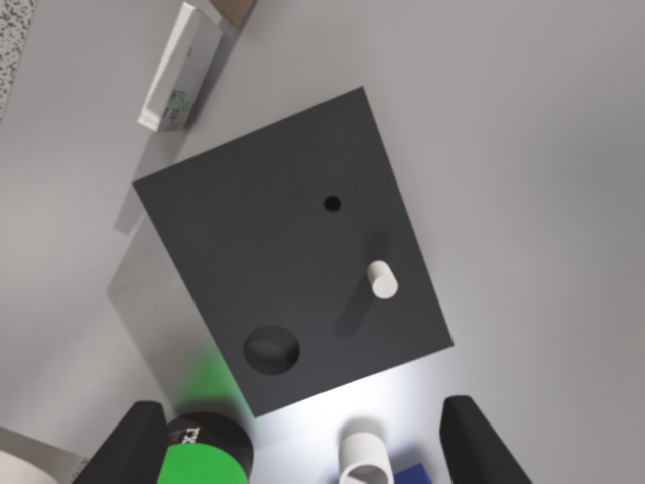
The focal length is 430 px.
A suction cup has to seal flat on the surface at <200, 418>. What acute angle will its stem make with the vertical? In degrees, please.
90
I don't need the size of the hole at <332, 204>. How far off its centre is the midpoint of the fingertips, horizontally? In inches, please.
1.4
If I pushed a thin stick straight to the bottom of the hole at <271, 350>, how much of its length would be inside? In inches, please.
0.3
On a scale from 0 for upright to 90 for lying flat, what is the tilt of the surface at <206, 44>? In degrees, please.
0
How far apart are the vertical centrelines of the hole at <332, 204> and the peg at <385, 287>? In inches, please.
1.5
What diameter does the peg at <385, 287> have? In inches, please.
0.4
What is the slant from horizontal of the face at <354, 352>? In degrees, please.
0
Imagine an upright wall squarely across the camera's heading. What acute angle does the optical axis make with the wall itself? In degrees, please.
15
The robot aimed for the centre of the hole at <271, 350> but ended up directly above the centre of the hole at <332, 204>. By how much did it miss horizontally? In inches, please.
3.0
